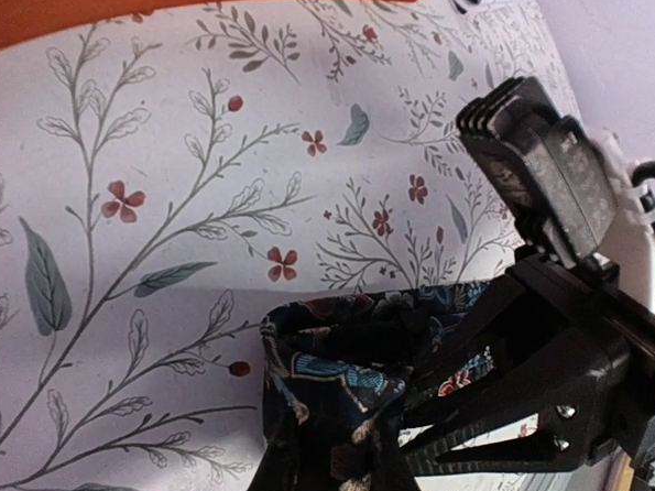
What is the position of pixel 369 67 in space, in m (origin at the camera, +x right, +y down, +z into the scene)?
(0.022, -0.095, 0.185)

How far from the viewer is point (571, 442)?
107 millimetres

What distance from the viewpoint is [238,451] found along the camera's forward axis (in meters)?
0.120

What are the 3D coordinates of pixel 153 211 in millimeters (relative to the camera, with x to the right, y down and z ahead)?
(-57, -11, 114)

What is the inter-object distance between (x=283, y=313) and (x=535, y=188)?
3.73 inches

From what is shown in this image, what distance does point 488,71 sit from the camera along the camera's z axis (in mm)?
283

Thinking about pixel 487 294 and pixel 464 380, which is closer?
pixel 487 294

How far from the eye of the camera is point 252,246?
0.442 feet

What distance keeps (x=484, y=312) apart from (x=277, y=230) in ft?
0.287

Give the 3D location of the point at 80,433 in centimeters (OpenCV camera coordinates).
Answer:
(-7.6, 5.8, 8.9)

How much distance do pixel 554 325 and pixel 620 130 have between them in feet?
2.081

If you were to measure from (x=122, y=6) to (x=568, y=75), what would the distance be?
71.8 cm

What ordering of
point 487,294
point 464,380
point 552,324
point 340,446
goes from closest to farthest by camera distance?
point 340,446 < point 552,324 < point 487,294 < point 464,380

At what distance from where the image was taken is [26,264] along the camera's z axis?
0.087 m

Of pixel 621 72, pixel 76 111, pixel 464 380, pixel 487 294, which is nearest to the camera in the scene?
pixel 76 111

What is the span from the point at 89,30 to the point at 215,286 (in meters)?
0.105

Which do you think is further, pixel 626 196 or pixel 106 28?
pixel 106 28

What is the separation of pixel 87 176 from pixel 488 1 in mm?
345

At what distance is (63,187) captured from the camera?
95 millimetres

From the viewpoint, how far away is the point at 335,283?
6.14 inches

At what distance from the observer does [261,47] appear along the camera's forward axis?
5.71 inches

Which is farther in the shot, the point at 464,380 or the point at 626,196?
the point at 464,380

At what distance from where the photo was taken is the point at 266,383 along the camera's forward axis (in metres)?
0.127
